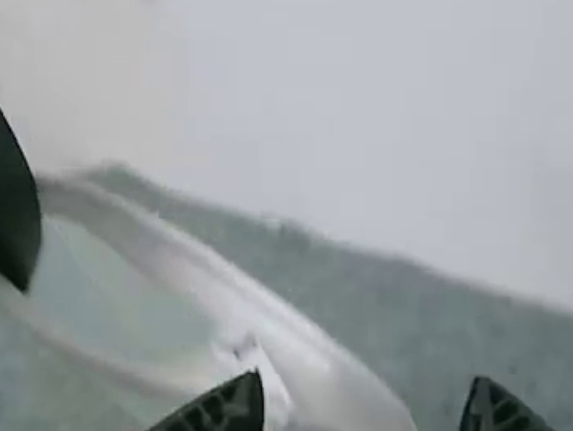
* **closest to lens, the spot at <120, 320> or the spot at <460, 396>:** The spot at <120, 320>
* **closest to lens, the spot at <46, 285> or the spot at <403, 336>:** The spot at <46, 285>
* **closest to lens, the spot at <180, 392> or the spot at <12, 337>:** The spot at <180, 392>
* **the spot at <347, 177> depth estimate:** 552 millimeters
